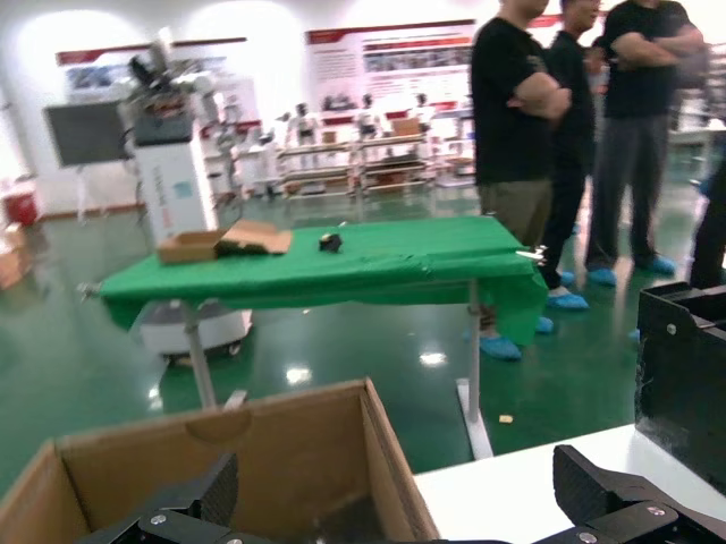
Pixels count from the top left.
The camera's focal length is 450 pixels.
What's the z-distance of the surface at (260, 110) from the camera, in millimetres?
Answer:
roughly 6216 millimetres
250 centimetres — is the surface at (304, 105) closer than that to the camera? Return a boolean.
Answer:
false
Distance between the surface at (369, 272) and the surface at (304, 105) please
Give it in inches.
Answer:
roughly 224.1 inches
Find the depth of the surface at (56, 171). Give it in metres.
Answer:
roughly 5.880 metres
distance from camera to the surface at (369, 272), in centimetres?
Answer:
roughly 115.3 centimetres
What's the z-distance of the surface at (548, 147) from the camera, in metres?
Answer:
roughly 1.795 metres
